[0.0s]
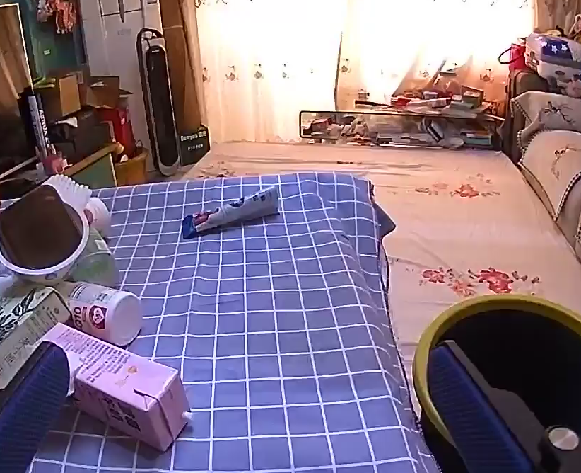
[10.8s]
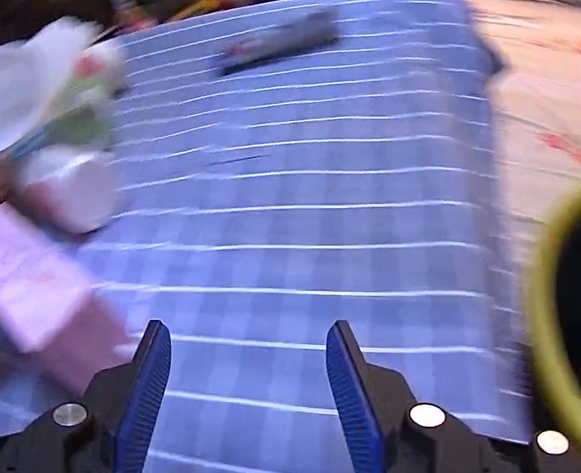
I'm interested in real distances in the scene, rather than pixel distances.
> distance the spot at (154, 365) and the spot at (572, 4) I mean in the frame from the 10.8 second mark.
8.3 feet
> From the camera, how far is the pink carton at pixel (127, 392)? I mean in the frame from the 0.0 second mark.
0.8 feet
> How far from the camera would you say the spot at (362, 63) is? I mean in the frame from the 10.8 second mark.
1.1 feet
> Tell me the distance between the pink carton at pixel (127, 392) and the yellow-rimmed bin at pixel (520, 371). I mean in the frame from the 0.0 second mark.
1.5 feet
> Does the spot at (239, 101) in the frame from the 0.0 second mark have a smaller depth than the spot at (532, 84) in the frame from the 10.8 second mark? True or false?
False
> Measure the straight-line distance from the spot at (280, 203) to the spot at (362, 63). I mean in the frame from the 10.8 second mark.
0.6 feet
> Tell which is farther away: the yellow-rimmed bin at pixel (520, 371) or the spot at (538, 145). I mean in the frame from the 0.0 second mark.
The spot at (538, 145)
